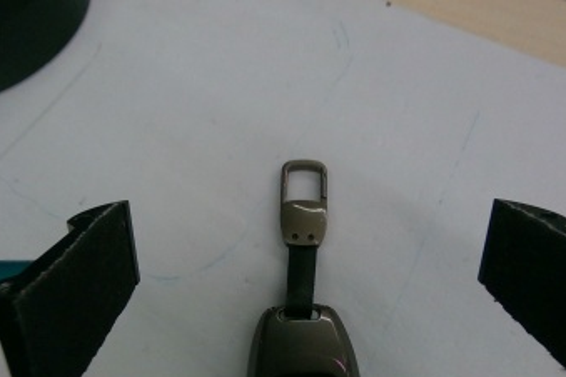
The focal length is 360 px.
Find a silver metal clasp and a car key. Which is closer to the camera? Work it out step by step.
Silver metal clasp: pixel (304, 212), depth ≈ 15.9 cm
Car key: pixel (301, 359), depth ≈ 12.6 cm
Depths: 12.6 < 15.9
Answer: car key
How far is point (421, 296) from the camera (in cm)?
15.1
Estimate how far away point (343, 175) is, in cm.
17.4
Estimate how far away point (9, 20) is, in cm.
18.0
